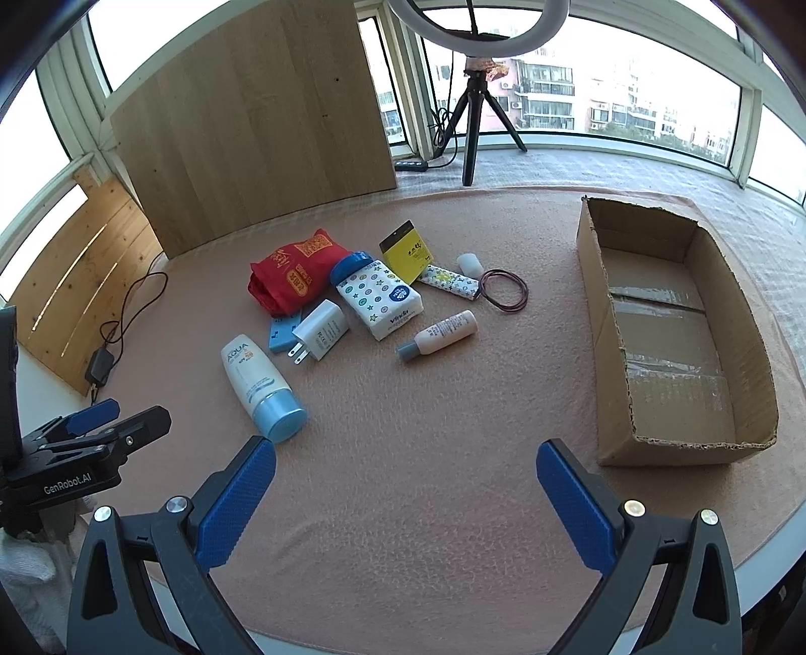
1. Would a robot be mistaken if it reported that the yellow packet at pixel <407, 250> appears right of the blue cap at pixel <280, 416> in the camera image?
No.
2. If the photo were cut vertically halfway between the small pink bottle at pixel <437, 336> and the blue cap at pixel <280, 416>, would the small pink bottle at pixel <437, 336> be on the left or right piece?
Right.
